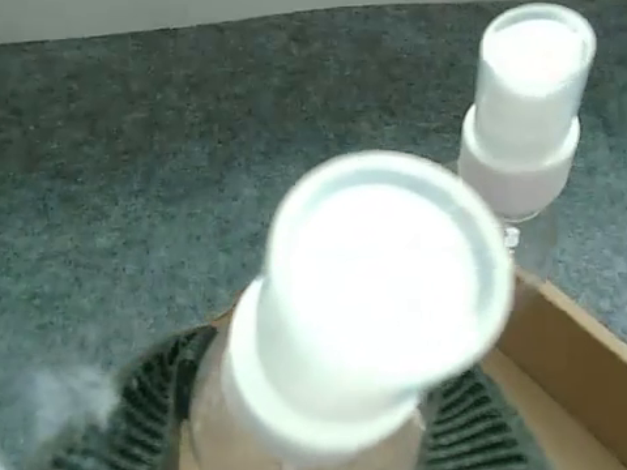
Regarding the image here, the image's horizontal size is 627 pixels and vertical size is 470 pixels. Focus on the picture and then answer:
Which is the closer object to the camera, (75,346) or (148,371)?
(148,371)

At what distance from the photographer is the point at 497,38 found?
0.106 meters

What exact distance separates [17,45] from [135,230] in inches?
5.33

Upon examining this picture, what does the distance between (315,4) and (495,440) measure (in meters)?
0.284

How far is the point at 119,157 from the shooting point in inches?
10.41

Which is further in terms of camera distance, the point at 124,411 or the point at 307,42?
the point at 307,42

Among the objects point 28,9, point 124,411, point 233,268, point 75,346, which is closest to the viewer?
point 124,411

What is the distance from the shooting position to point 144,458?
0.089m

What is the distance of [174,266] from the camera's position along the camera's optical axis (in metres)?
0.237

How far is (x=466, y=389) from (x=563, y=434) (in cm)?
13.3

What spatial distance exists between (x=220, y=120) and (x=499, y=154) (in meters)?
0.187

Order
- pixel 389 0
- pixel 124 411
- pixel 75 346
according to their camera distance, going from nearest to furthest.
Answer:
pixel 124 411 → pixel 75 346 → pixel 389 0

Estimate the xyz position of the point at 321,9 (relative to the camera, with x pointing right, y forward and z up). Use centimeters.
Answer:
(0.5, 32.9, 12.6)

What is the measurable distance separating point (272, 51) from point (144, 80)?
68mm

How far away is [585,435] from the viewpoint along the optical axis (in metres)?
0.210

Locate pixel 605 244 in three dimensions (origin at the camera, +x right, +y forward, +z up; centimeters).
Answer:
(12.5, 25.9, -0.4)

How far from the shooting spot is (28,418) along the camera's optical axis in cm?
20.0

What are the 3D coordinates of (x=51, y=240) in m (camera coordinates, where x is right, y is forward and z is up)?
(-0.108, 0.239, -0.002)

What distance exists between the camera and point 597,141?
0.958 feet

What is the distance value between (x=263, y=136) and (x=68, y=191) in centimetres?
9.1

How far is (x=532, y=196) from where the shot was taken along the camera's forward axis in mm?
126

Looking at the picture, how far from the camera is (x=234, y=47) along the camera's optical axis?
309 mm

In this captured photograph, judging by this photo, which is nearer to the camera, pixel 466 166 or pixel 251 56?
pixel 466 166
